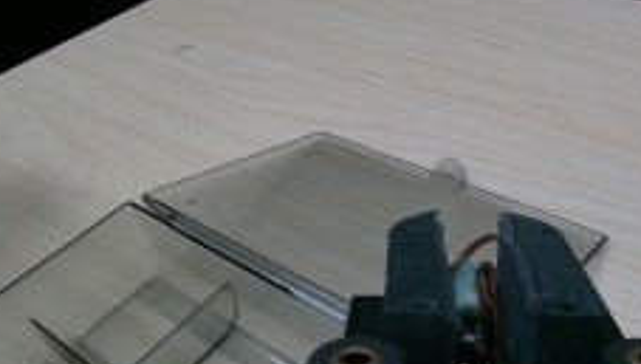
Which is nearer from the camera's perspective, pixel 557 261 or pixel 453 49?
pixel 557 261

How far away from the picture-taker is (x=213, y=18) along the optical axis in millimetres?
545

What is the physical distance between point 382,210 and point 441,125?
3.18 inches

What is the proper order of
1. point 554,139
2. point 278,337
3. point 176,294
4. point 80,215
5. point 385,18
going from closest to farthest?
1. point 278,337
2. point 176,294
3. point 554,139
4. point 80,215
5. point 385,18

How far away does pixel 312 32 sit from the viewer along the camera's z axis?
494mm

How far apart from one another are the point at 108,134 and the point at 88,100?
55 millimetres

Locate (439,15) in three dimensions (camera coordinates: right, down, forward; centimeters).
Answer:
(9.4, -13.0, 48.1)

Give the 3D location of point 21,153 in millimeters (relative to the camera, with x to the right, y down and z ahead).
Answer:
(-191, -17, 432)

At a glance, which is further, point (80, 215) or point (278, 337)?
point (80, 215)

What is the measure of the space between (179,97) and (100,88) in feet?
0.226

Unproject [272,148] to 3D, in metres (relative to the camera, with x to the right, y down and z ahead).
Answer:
(-0.027, -0.020, 0.383)

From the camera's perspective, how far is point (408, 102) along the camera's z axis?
395mm

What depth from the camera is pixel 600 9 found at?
1.464 ft

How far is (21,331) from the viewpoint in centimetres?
27.1

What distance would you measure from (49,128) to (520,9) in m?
0.351

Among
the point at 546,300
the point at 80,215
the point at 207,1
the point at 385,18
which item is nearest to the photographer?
the point at 546,300

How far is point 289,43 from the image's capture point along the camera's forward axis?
487mm

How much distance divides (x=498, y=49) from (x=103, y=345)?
0.311m

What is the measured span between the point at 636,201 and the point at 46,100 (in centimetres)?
41.0

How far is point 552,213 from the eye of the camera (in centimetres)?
29.6

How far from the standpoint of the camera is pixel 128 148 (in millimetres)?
413

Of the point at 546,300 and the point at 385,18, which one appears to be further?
the point at 385,18

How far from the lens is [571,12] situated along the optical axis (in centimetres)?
45.1
